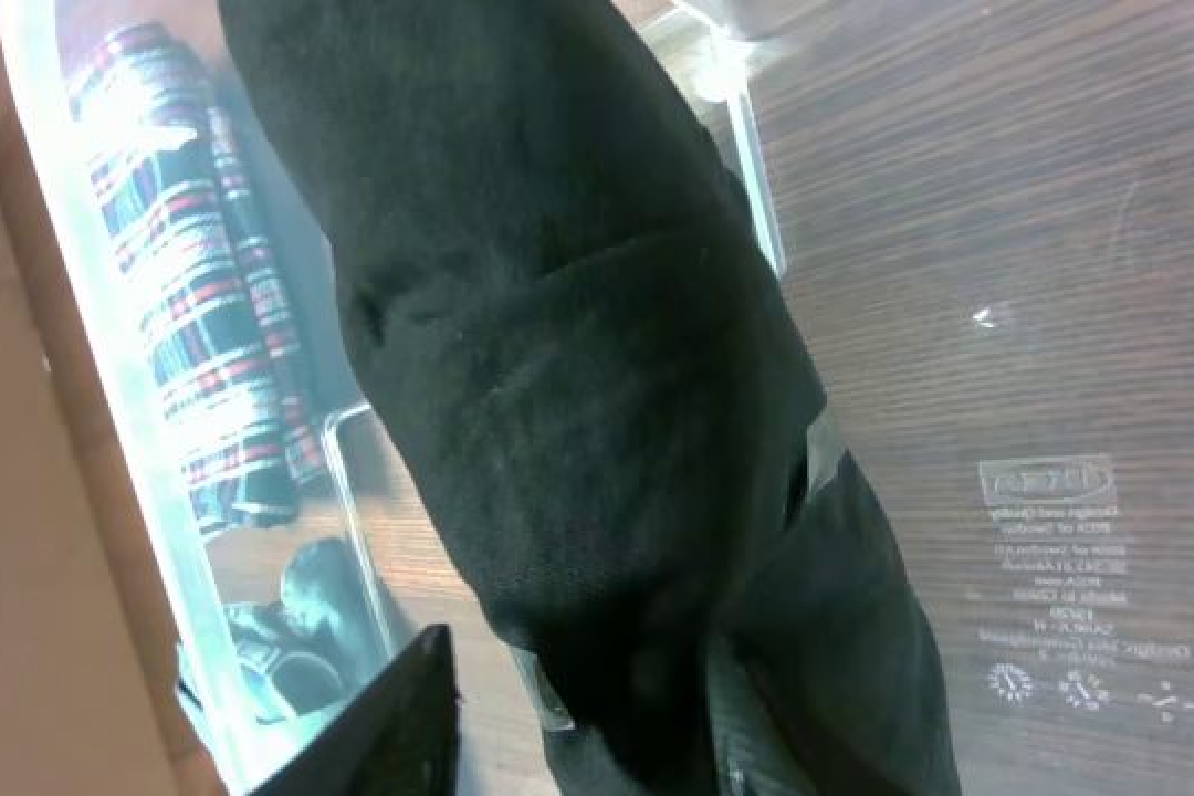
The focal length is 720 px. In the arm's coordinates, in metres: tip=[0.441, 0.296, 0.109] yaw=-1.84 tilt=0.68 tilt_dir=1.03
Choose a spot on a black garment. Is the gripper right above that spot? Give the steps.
Black garment: at (582, 361)
Going straight down, the gripper lands at: (595, 659)
Gap right in the image: about -0.007 m
Gap up in the image: about 0.039 m
Image right, in the arm's axes = (cos(yaw), sin(yaw)) = (cos(-1.84), sin(-1.84)) = (-0.266, -0.964)
Image up, in the arm's axes = (-sin(yaw), cos(yaw)) = (0.964, -0.266)
Move = gap right * image right + gap up * image up = -0.007 * (-0.266, -0.964) + 0.039 * (0.964, -0.266) = (0.039, -0.004) m
Goal = tip + move = (0.441, 0.296) + (0.039, -0.004) = (0.480, 0.292) m
Length of the move = sqrt(0.039^2 + (-0.004)^2) = 0.039 m
Lined up (within 0.02 m)? 0.039 >= 0.02, so no
